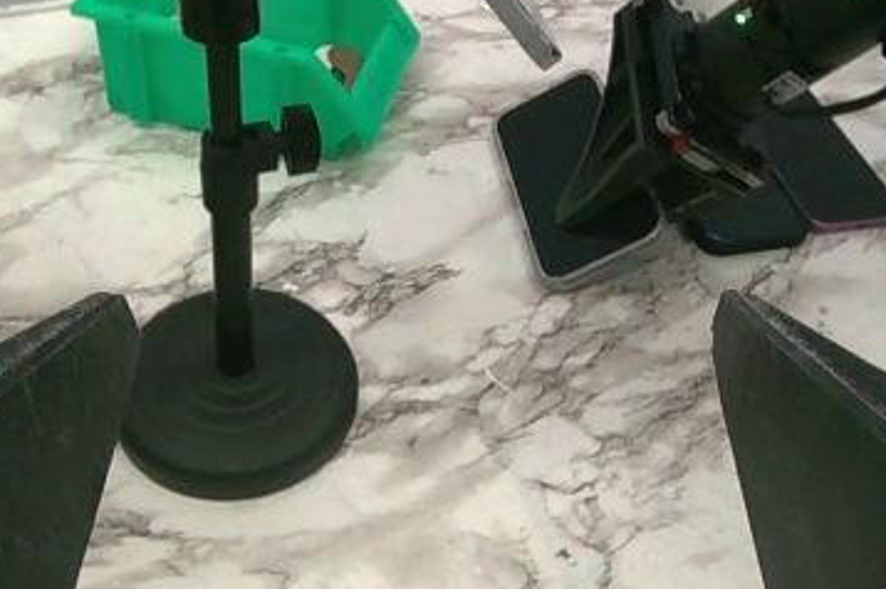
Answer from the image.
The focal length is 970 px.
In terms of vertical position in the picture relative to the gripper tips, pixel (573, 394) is further down.
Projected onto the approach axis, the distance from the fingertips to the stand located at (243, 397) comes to 12.7 centimeters.
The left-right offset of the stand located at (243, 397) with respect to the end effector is 9.3 centimeters left.
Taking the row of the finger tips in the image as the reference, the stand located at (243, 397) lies below it.
